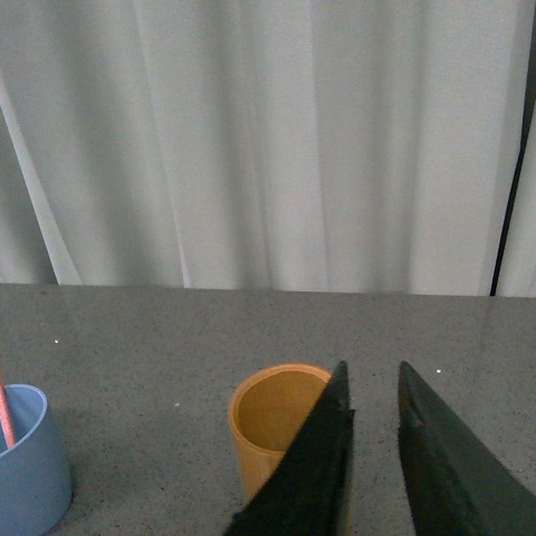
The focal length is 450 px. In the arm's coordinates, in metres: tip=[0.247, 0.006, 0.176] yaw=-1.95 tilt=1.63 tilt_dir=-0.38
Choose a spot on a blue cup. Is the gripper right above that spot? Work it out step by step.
Blue cup: pixel (19, 485)
Going straight down, the gripper lands: below the image
Error right in the image ≈ -0.231 m
Error up in the image ≈ 0.130 m
Image right, in the arm's axes = (cos(yaw), sin(yaw)) = (cos(-1.95), sin(-1.95)) = (-0.370, -0.929)
Image up, in the arm's axes = (-sin(yaw), cos(yaw)) = (0.929, -0.370)
Move = error right × image right + error up × image up = -0.231 × (-0.370, -0.929) + 0.130 × (0.929, -0.370) = (0.206, 0.166) m
Target = tip + move = (0.247, 0.006) + (0.206, 0.166) = (0.453, 0.172) m
Length of the move = √(0.206² + 0.166²) = 0.265 m
Lined up (within 0.02 m)? 0.265 ≥ 0.02, so no
